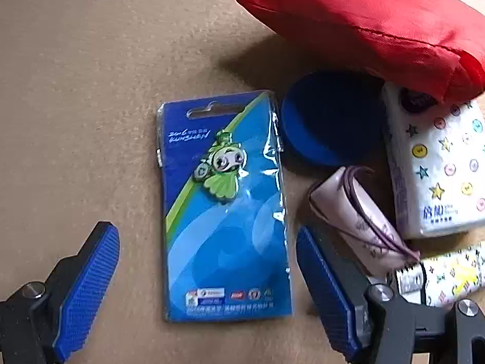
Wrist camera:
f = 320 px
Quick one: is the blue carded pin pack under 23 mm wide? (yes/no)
no
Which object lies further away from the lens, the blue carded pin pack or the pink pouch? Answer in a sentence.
Of the blue carded pin pack and the pink pouch, the more distant from the viewpoint is the blue carded pin pack.
